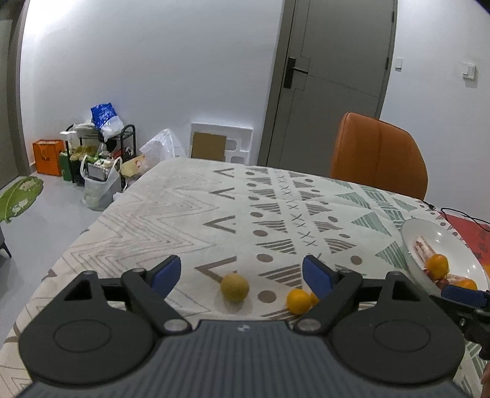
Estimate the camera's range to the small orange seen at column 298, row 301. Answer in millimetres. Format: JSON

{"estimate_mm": 191}

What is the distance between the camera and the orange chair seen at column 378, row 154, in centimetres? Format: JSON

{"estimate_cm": 71.5}

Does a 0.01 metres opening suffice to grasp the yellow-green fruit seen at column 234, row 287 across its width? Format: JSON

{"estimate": false}

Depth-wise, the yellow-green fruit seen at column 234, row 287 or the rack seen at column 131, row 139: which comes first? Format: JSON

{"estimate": "yellow-green fruit"}

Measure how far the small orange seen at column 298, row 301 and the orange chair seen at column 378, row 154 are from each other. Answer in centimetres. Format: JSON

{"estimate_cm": 74.0}

